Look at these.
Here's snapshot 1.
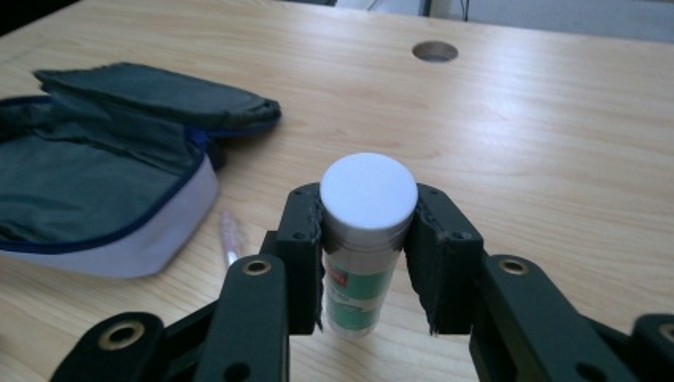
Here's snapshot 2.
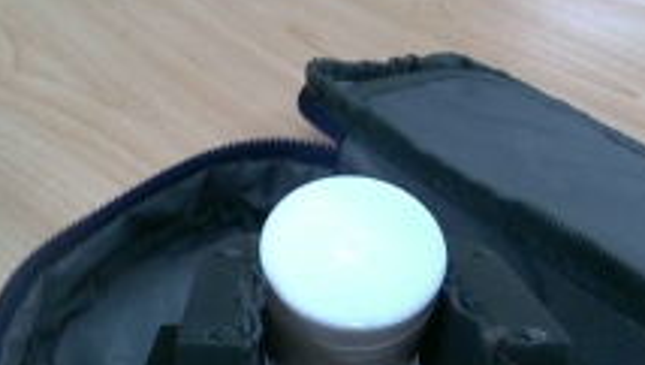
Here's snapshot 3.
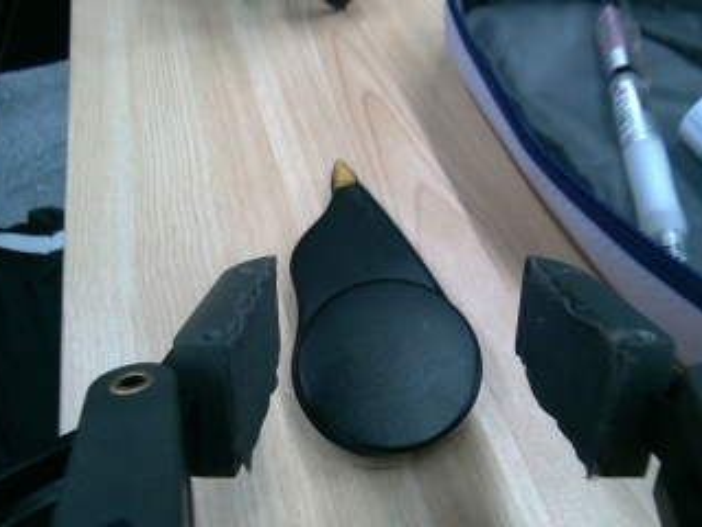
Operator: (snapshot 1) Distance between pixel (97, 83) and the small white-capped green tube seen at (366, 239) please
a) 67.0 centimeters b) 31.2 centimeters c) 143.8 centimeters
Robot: b) 31.2 centimeters
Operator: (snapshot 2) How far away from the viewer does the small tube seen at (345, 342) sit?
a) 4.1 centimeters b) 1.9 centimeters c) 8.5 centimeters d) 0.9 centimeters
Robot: c) 8.5 centimeters
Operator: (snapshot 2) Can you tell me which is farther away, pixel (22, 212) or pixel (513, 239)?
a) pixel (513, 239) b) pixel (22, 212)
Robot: b) pixel (22, 212)
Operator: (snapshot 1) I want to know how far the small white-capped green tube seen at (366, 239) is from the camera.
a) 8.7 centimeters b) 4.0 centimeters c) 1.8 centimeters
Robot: a) 8.7 centimeters
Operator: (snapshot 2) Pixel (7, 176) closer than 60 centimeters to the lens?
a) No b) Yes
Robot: b) Yes
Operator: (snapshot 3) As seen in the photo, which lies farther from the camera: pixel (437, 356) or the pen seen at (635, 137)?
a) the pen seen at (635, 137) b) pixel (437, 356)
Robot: a) the pen seen at (635, 137)
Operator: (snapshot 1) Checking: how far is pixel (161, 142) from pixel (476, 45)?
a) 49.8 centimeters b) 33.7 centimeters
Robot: b) 33.7 centimeters
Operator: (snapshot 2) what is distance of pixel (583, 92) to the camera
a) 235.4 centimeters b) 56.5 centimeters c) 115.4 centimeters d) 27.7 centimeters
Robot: d) 27.7 centimeters
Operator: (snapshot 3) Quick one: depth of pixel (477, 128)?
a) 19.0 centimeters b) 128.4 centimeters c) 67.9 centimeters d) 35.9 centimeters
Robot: a) 19.0 centimeters
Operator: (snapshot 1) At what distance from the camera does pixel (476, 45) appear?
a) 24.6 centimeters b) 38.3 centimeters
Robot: b) 38.3 centimeters
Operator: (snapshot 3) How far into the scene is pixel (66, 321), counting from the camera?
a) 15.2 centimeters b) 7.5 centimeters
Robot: a) 15.2 centimeters
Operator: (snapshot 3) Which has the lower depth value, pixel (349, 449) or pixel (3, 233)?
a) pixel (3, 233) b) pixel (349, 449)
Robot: b) pixel (349, 449)
